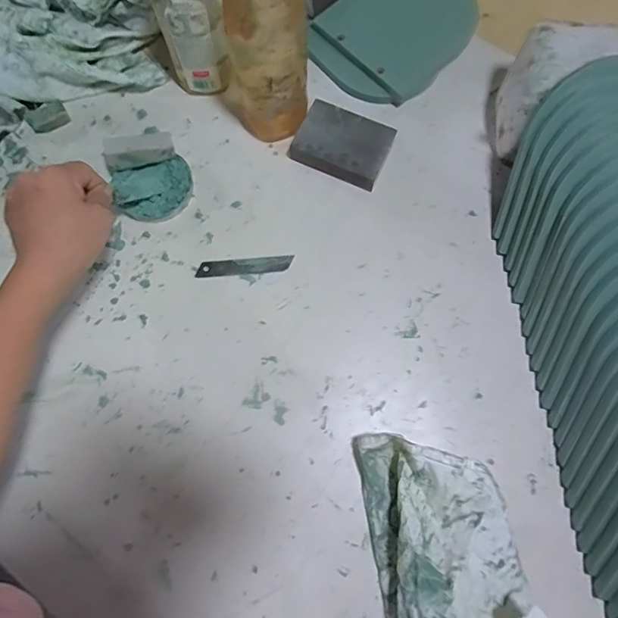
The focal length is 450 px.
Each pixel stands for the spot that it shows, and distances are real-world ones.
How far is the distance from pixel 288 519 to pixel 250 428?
0.09 m

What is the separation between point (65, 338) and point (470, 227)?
438 mm

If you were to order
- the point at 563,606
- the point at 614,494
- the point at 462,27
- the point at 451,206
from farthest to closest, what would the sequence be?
1. the point at 462,27
2. the point at 451,206
3. the point at 563,606
4. the point at 614,494

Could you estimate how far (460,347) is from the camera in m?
0.46

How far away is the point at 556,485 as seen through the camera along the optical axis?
0.42m

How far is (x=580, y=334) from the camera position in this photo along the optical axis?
39.1 cm

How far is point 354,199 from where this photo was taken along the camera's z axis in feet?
1.64

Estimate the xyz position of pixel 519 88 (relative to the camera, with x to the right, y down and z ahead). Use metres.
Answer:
(0.209, -0.220, 0.452)

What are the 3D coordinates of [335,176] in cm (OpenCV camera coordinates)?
(2.8, -14.4, 49.4)

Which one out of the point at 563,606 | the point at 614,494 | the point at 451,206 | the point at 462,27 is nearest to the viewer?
the point at 614,494

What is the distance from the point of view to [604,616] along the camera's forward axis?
391mm

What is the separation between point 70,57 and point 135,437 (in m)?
0.42

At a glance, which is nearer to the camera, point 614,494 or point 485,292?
point 614,494

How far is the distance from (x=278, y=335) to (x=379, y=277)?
121 mm

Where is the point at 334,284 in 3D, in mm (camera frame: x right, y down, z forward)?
(26, -26, 474)

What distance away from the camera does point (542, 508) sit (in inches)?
16.41

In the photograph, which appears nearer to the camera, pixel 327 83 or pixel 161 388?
pixel 161 388

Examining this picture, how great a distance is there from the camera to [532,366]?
1.472 feet

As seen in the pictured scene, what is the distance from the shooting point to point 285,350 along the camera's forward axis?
45.7 centimetres

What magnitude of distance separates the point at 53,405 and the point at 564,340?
482mm

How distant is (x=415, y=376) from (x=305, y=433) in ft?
0.40

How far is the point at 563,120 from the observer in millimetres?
403
